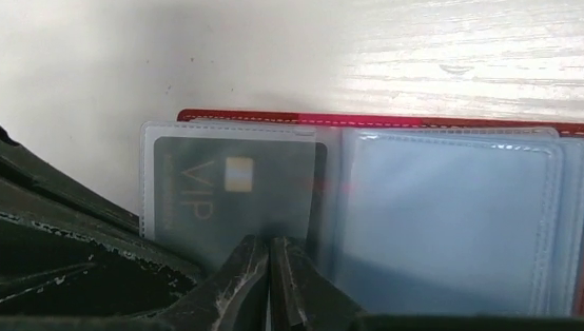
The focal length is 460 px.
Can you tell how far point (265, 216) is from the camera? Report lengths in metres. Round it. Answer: About 0.15m
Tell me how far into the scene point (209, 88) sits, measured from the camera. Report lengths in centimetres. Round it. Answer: About 19cm
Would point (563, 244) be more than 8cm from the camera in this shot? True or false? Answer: True
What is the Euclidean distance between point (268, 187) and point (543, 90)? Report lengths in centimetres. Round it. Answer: About 8cm
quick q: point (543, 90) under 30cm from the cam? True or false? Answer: True
